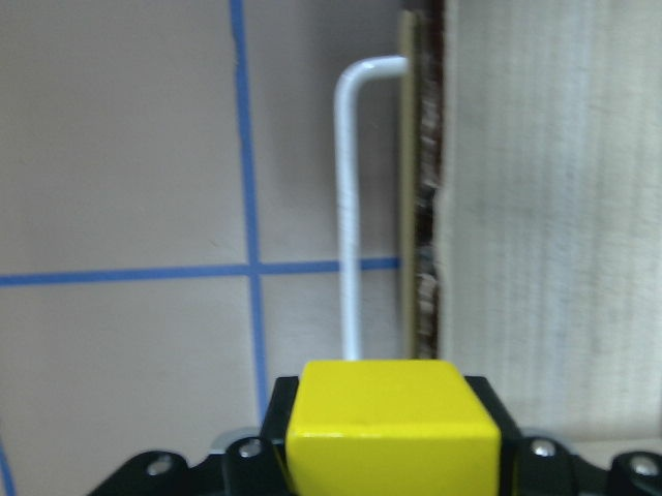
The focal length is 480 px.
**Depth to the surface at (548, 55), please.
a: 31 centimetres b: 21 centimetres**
a

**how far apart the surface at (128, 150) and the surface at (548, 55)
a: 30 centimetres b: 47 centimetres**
a

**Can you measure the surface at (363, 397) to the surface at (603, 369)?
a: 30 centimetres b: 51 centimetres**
a

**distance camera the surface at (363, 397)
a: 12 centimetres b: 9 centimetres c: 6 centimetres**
a

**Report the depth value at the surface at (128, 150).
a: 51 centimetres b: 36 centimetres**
b

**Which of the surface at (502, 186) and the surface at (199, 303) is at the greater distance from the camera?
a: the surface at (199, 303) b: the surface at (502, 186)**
a

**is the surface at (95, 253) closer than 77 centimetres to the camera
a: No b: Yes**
b

